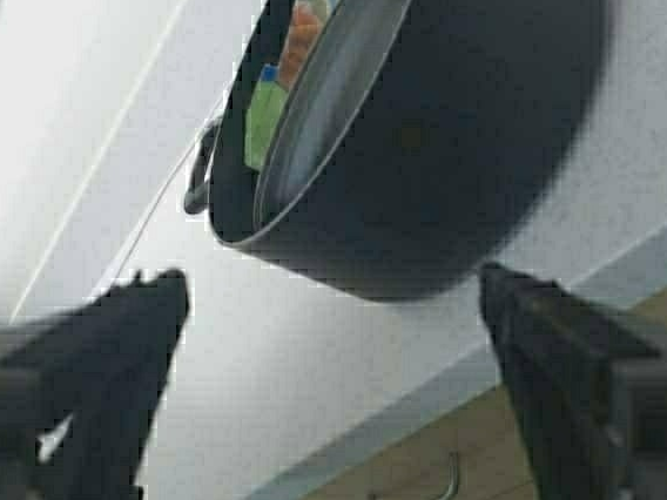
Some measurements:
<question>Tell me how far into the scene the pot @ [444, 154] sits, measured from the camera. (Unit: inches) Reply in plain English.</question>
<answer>The pot @ [444, 154] has a depth from the camera of 10.7 in.</answer>
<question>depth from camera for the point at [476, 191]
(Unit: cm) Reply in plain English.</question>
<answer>Relative to the camera, the point at [476, 191] sits at a depth of 28.4 cm.</answer>
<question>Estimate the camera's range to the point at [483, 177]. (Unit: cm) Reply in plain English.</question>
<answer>The point at [483, 177] sits 27.9 cm from the camera.</answer>
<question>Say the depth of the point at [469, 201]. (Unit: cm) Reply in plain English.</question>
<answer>From the viewpoint of this photo, the point at [469, 201] is 28.7 cm away.</answer>
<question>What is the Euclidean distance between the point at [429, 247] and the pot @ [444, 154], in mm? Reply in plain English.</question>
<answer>A straight line from the point at [429, 247] to the pot @ [444, 154] would be 48 mm long.</answer>
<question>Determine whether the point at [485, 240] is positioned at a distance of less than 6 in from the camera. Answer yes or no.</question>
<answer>no</answer>
